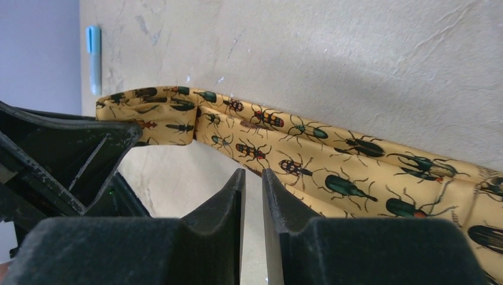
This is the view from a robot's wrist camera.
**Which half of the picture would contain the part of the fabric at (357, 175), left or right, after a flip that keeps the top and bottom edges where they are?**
left

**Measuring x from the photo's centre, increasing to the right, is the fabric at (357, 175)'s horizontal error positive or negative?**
positive

